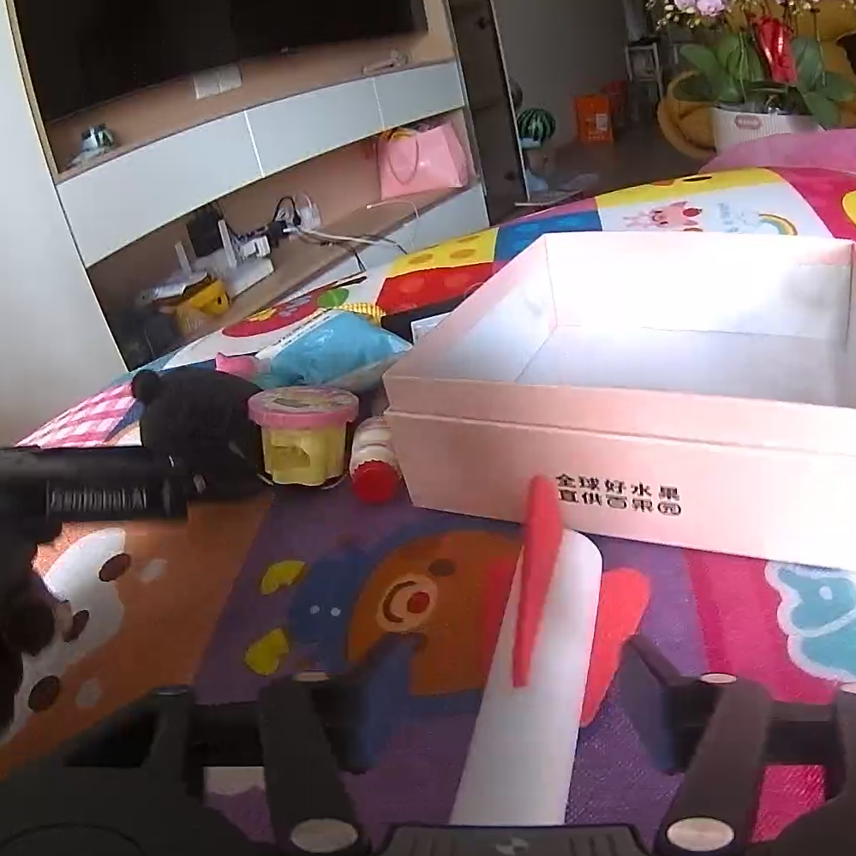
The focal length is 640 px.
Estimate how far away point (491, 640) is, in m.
0.222
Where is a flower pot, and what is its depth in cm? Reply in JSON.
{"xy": [761, 82], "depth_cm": 95.1}
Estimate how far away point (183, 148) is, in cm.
115.0
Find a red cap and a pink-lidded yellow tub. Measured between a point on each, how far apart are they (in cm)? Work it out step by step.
Red cap: pixel (376, 484), depth: about 28.8 cm
Pink-lidded yellow tub: pixel (302, 433), depth: about 28.6 cm
Offset across the image: about 4.3 cm
Depth offset = 28.8 - 28.6 = 0.2 cm
Total distance = sqrt(offset across the image^2 + depth offset^2) = sqrt(4.3^2 + 0.2^2) = 4.3 cm
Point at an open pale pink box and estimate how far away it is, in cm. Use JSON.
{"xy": [641, 399], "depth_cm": 20.7}
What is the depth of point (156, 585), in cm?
27.8
